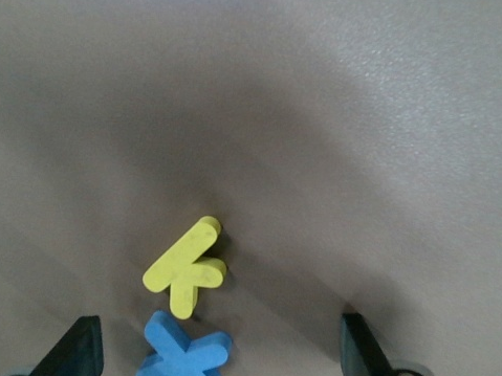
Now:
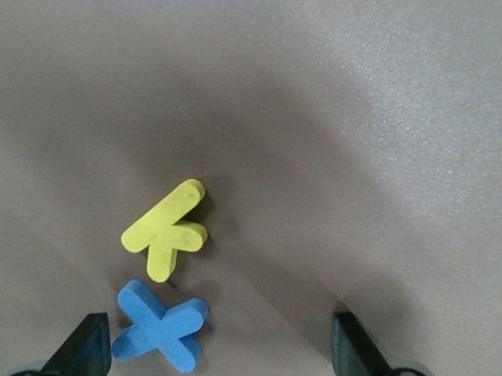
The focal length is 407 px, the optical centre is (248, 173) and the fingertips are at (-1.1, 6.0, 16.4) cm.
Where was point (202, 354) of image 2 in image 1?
out of view
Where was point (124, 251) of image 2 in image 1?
[146, 289]
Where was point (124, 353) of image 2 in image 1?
out of view
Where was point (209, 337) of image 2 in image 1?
[229, 365]
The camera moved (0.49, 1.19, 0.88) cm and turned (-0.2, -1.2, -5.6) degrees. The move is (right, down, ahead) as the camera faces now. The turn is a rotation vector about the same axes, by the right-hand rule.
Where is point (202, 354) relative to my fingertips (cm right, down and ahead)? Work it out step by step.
In image 1: out of view, so can't triangulate
Estimated depth ≈ 14.8 cm
Right of the camera = (x - centre x) · depth / focal length = (202 - 248) · 14.8 / 407 = -1.7 cm
Down from the camera = (y - centre y) · depth / focal length = (354 - 173) · 14.8 / 407 = 6.6 cm
Offset = (right, down, depth) - fingertips = (-1.7, 6.6, 14.8) - (-1.1, 6.0, 16.4) = (-0.6, 0.6, -1.6) cm
Would closing now pinch that exact spot? yes
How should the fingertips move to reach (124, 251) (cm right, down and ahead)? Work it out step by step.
In image 1: (146, 289)
Lens distortion: small
Without the rotation = (146, 289) rotated by (0.2, 1.2, 5.6) degrees = (144, 277)
Shift in y = 277 - 251 = 26 px
Pixels from centre = 277 - 173 = 104 px
Depth = (focal length · move down - pixels from centre · move ahead) / shift = (407 · 1.19 - 104 · 0.88) / 26 = (484.33 - 91.52) / 26 = 392.81 / 26 = 15.1 cm
Right of the camera = (x - centre x) · depth / focal length = (124 - 248) · 15.1 / 407 = -4.6 cm
Down from the camera = (y - centre y) · depth / focal length = (251 - 173) · 15.1 / 407 = 2.9 cm
Offset = (right, down, depth) - fingertips = (-4.6, 2.9, 15.1) - (-1.1, 6.0, 16.4) = (-3.5, -3.1, -1.3) cm
Would closing now pinch that exact spot? no
